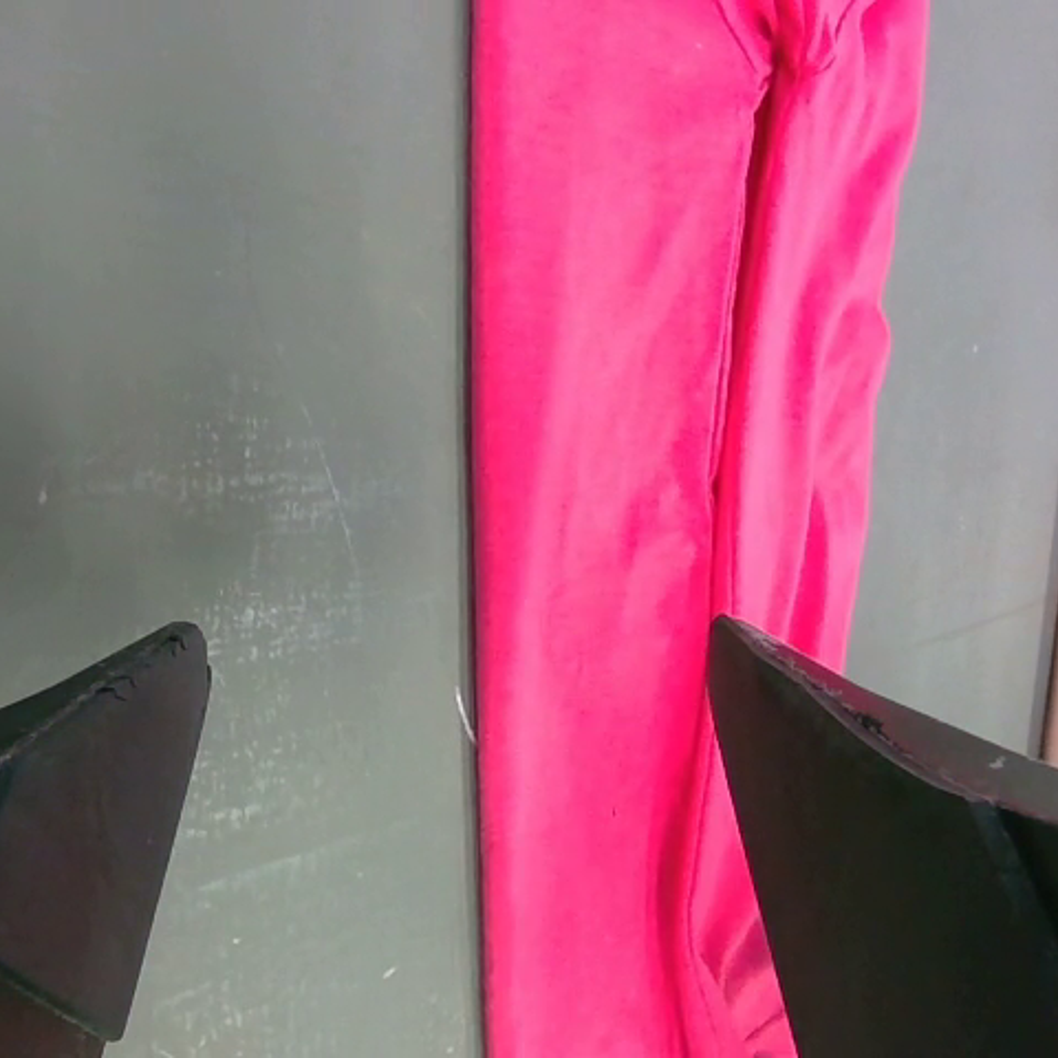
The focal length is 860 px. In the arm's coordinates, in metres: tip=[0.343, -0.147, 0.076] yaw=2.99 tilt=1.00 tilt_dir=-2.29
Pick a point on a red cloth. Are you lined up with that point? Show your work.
Red cloth: at (688, 164)
Where the gripper would land if it went straight down: (283, 597)
Offset right in the picture ≈ 0.126 m
Offset up in the picture ≈ 0.118 m
Picture right, in the arm's axes = (cos(yaw), sin(yaw)) = (cos(2.99), sin(2.99)) = (-0.989, 0.151)
Picture up, in the arm's axes = (-sin(yaw), cos(yaw)) = (-0.151, -0.989)
Move = offset right * picture right + offset up * picture up = 0.126 * (-0.989, 0.151) + 0.118 * (-0.151, -0.989) = (-0.142, -0.098) m
Goal = tip + move = (0.343, -0.147) + (-0.142, -0.098) = (0.201, -0.245) m
Distance to move = sqrt((-0.142)^2 + (-0.098)^2) = 0.173 m
Lined up (within 0.02 m)? 0.173 >= 0.02, so no
